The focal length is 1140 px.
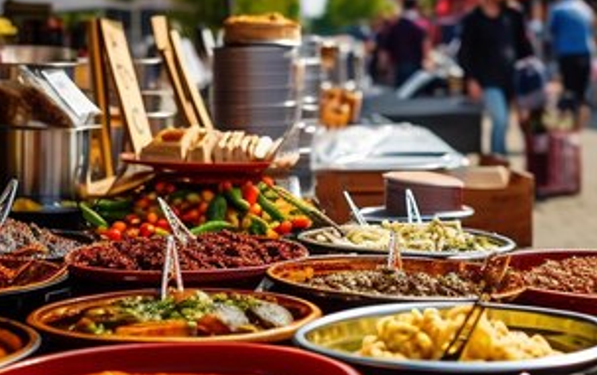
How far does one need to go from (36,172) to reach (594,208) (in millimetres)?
7476

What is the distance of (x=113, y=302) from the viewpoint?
7.33 ft

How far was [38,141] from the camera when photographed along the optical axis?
345 centimetres

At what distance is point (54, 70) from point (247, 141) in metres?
0.63

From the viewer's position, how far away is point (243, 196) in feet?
11.5

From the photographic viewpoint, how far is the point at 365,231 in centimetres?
311

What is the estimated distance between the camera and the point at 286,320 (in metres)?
2.07

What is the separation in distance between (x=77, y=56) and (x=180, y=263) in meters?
2.79

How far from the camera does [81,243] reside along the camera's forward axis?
2.94 meters

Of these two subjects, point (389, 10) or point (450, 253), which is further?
point (389, 10)

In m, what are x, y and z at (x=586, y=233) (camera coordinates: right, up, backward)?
(2.21, -0.36, -8.63)

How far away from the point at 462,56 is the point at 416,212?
769 centimetres

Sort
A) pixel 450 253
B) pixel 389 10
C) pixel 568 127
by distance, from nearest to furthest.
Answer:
pixel 450 253 < pixel 568 127 < pixel 389 10

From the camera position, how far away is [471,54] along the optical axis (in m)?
10.8

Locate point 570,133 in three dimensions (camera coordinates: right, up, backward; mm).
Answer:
(2665, 530, -10998)

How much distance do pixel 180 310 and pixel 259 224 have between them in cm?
116

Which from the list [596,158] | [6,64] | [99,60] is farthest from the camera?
[596,158]

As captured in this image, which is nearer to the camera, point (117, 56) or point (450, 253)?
point (450, 253)

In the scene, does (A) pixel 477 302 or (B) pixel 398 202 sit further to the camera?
(B) pixel 398 202

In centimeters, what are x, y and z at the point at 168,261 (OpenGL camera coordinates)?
(-26, -15, -229)

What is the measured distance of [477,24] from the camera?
35.0 feet

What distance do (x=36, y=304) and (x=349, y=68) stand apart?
9087mm

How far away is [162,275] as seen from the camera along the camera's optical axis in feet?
7.69
